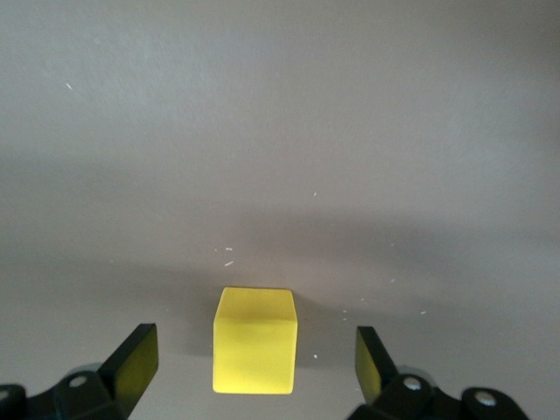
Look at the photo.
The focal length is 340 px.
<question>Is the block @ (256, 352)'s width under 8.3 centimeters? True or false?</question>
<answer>True.</answer>
